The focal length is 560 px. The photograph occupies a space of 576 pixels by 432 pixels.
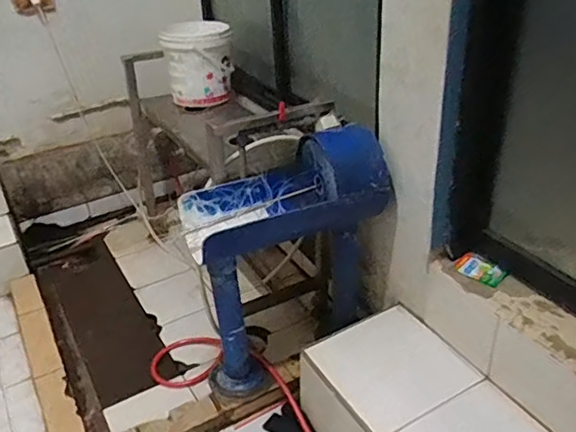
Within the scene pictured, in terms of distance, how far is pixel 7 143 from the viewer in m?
2.632

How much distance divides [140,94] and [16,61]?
59.2cm

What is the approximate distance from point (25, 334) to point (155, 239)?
0.711 m

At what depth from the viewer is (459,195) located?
1615 mm

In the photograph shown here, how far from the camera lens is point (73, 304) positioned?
2569 mm

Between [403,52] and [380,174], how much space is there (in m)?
0.354

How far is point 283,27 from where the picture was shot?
2.104 metres

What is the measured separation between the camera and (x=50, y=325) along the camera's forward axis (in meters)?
2.181

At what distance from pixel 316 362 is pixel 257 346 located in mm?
495

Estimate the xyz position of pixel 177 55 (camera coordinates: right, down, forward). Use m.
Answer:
(-0.455, -0.663, 2.308)

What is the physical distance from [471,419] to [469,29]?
0.989m

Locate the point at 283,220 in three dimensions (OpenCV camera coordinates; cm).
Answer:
(-1.4, 1.5, 175.9)

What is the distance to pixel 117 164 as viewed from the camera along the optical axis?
278.7 cm

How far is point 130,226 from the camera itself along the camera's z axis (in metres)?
2.801

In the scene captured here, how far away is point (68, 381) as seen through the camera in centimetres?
191.5

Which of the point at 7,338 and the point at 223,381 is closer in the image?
the point at 223,381

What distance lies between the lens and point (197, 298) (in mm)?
2228

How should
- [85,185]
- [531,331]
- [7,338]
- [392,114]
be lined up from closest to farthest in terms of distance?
[531,331]
[392,114]
[7,338]
[85,185]

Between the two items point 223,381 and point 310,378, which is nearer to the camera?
point 310,378

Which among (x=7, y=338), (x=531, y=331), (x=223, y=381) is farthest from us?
(x=7, y=338)

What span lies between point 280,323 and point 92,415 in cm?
75.3

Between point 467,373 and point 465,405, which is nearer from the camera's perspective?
point 465,405

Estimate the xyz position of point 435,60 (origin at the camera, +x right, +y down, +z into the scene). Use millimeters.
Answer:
(369, -389, 1393)
